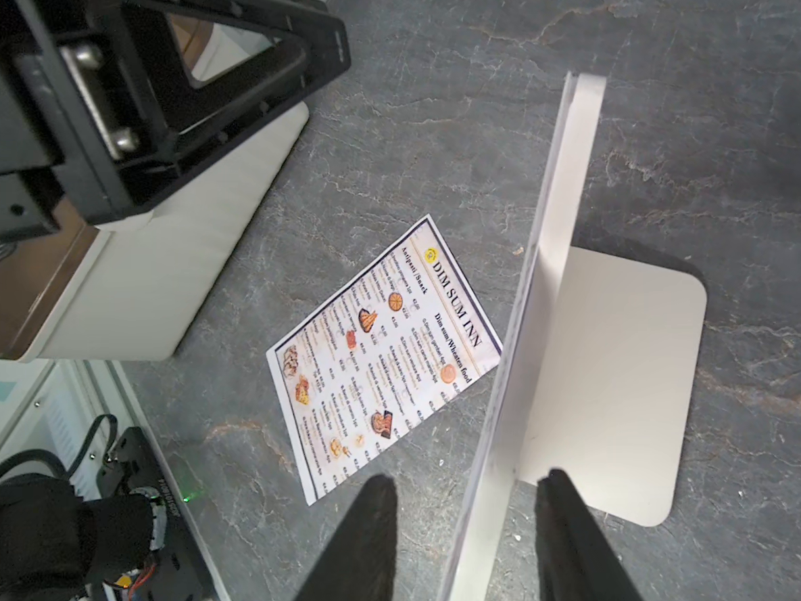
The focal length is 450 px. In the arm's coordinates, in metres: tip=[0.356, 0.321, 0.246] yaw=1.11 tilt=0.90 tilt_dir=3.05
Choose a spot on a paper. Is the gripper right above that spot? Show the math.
Paper: pixel (397, 341)
Spot straight below the gripper: (499, 500)
Offset right in the picture ≈ -0.170 m
Offset up in the picture ≈ 0.081 m
Picture right, in the arm's axes = (cos(yaw), sin(yaw)) = (cos(1.11), sin(1.11)) = (0.445, 0.896)
Picture up, in the arm's axes = (-sin(yaw), cos(yaw)) = (-0.896, 0.445)
Move = offset right · picture right + offset up · picture up = -0.170 · (0.445, 0.896) + 0.081 · (-0.896, 0.445) = (-0.148, -0.116) m
Goal = tip + move = (0.356, 0.321) + (-0.148, -0.116) = (0.208, 0.205) m
Length of the move = √((-0.148)² + (-0.116)²) = 0.188 m
Lined up (within 0.02 m)? 0.188 ≥ 0.02, so no
